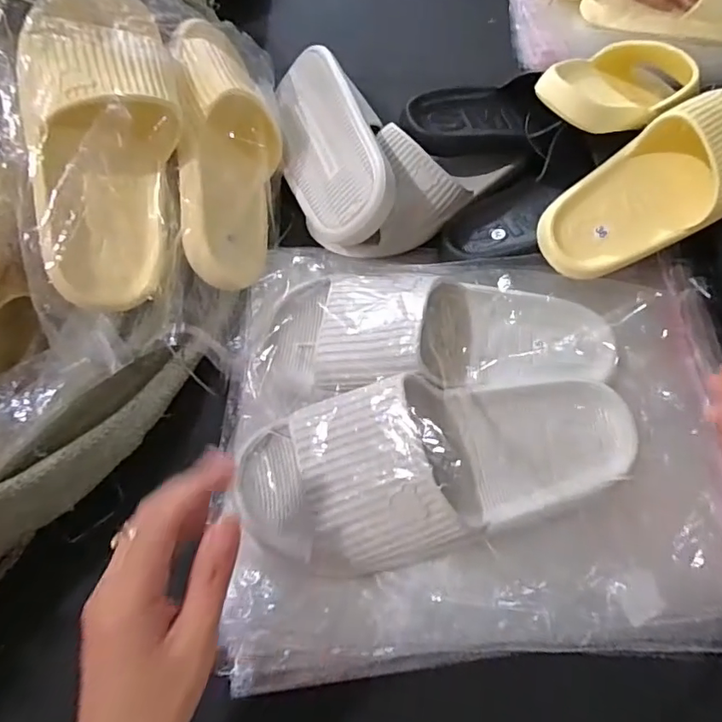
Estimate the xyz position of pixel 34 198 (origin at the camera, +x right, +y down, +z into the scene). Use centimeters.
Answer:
(-23.5, -12.2, 40.0)

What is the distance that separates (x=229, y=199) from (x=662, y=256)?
1.278 ft

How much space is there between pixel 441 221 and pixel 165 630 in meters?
0.380

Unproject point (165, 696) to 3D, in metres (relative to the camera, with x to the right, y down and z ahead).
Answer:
(-0.084, 0.146, 0.270)

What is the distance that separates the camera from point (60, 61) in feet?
1.269

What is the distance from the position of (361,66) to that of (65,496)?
56.1 centimetres

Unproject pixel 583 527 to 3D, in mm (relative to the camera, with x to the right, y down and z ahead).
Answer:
(158, 113, 379)

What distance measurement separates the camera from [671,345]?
42.8cm

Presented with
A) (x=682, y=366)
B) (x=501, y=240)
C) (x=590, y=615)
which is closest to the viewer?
(x=590, y=615)

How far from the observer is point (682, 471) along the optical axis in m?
0.393

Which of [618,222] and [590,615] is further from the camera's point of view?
[618,222]

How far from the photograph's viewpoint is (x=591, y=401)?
387mm

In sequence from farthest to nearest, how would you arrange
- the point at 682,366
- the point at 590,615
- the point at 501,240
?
the point at 501,240
the point at 682,366
the point at 590,615

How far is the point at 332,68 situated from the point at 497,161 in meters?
0.197

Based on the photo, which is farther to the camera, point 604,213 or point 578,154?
point 578,154

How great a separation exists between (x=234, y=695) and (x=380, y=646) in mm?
98

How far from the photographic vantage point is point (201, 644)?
0.912 ft

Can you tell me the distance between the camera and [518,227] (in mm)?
490

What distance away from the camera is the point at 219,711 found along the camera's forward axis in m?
0.388

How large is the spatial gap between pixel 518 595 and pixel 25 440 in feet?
1.103

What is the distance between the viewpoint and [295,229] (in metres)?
0.532

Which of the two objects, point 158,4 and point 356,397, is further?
point 158,4

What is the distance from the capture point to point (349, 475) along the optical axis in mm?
358
